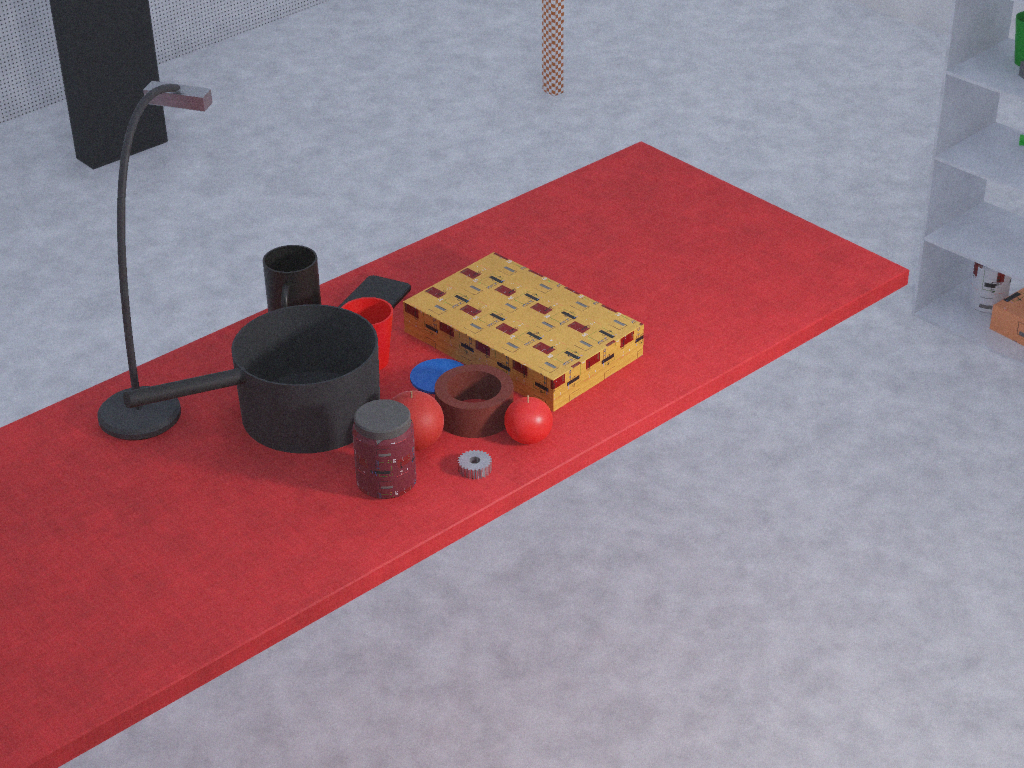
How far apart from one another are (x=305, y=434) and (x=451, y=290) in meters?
0.377

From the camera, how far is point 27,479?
2449mm

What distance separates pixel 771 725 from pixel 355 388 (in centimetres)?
119.7

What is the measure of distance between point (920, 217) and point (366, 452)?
271.1cm

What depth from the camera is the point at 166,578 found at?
2.280 metres

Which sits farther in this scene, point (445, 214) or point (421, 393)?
point (445, 214)

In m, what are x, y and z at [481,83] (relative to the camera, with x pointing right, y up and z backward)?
(-0.090, 0.887, -5.397)

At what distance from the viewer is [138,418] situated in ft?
8.298

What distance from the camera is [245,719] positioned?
3280 mm

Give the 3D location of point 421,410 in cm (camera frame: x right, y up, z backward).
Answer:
(-12.1, -3.5, -244.4)

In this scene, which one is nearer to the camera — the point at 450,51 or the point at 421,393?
the point at 421,393

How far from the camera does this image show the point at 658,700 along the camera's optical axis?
10.839ft

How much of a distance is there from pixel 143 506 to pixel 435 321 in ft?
1.709

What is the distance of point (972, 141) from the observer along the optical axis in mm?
4144

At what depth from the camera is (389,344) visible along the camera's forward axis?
264.3cm

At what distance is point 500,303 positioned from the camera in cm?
268.9

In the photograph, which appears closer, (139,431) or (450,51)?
(139,431)
